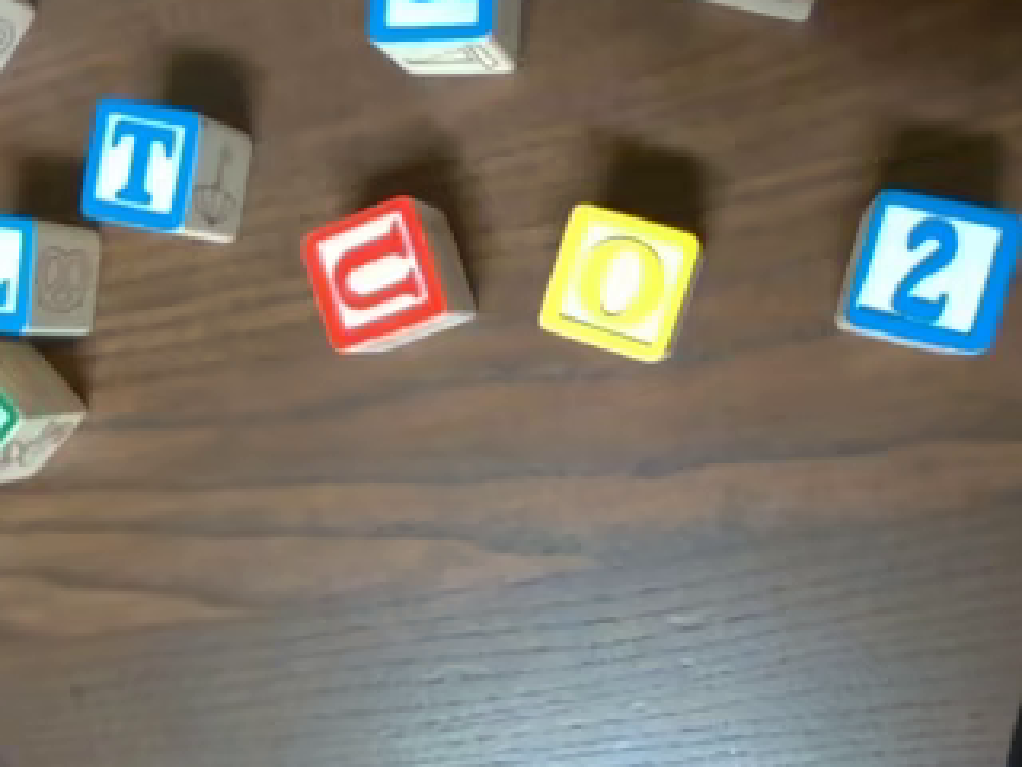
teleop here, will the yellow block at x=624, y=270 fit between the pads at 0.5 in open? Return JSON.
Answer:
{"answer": false}
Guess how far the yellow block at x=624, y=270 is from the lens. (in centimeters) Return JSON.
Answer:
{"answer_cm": 23.3}
